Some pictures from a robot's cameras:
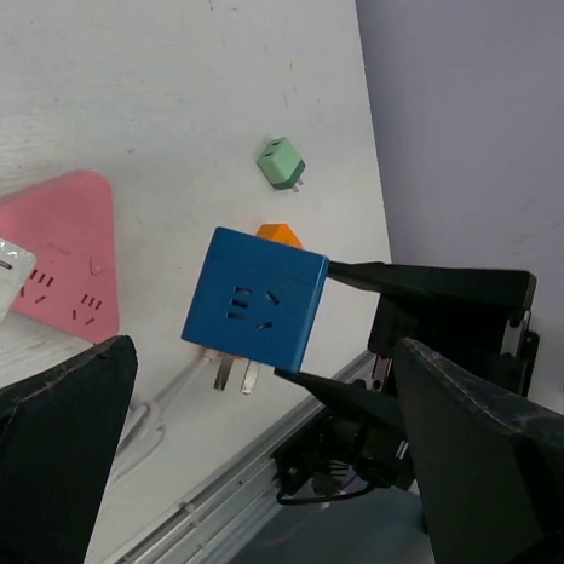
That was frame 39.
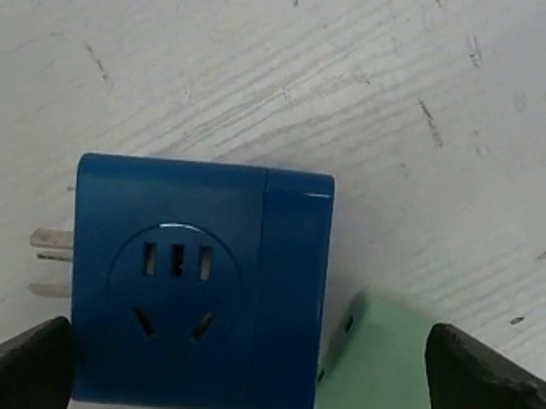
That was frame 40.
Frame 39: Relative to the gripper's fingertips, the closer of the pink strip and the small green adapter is the pink strip.
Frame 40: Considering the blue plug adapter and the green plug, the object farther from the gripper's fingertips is the green plug.
